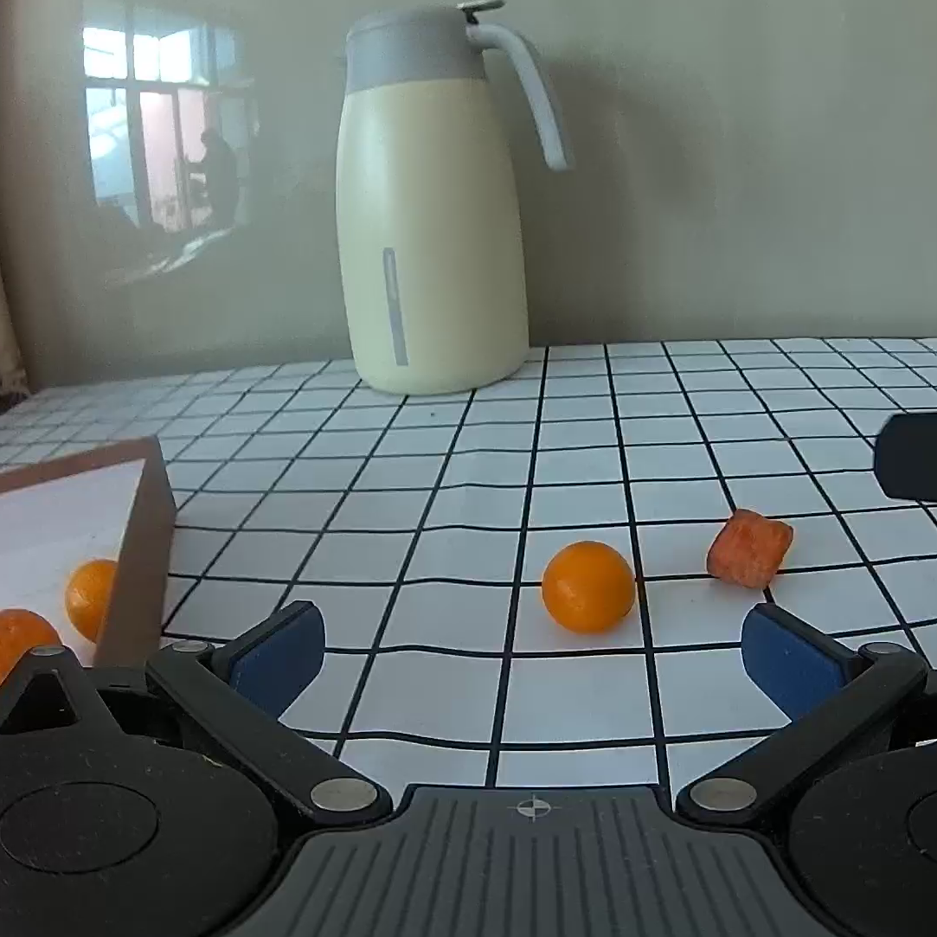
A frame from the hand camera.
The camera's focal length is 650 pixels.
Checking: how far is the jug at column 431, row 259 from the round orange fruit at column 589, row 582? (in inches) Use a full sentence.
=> The distance from the jug at column 431, row 259 to the round orange fruit at column 589, row 582 is 10.7in.
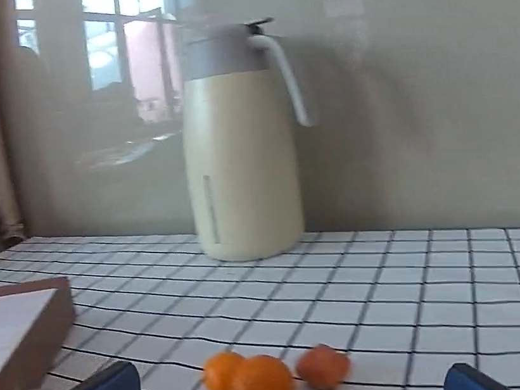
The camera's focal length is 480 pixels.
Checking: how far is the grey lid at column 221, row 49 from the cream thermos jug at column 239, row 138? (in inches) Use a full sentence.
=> The distance from the grey lid at column 221, row 49 to the cream thermos jug at column 239, row 138 is 4.0in.
